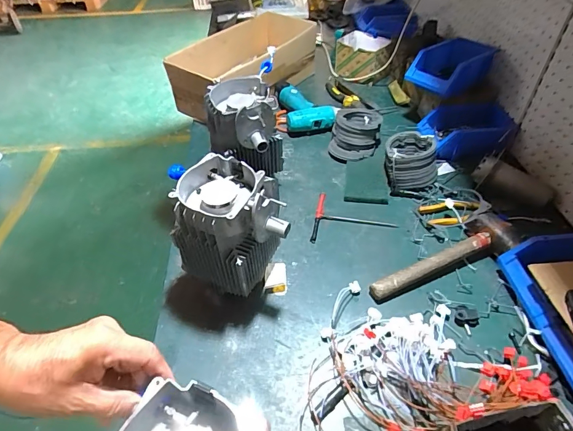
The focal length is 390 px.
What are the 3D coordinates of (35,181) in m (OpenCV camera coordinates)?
(-1.311, -0.178, 2.015)

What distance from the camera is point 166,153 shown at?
1.988 metres

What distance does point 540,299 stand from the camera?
56.1 cm

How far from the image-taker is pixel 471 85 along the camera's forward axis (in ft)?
2.971

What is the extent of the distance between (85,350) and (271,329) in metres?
0.320

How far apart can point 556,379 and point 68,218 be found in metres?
1.952

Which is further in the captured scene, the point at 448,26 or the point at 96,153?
the point at 96,153

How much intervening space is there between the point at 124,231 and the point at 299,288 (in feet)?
4.438

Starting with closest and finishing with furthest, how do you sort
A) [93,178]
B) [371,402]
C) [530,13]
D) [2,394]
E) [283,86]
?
[2,394] < [371,402] < [530,13] < [283,86] < [93,178]

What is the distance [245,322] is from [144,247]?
1.219m

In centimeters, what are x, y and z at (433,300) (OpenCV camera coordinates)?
(23.4, 13.6, 61.6)

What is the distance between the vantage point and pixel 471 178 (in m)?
0.801

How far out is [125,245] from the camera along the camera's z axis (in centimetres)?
171.8

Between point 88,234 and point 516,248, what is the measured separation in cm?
173.8

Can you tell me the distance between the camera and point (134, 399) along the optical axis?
0.344 meters

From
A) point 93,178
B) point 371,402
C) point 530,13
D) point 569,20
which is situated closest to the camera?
point 371,402

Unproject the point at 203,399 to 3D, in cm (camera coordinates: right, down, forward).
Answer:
(-7.4, 16.4, 34.4)

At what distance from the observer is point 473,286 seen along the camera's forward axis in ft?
2.071

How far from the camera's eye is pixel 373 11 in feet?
4.595

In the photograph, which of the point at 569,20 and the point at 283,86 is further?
the point at 283,86

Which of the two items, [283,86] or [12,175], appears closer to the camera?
[283,86]

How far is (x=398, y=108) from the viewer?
1037 millimetres

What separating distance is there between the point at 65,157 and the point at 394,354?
2.150m
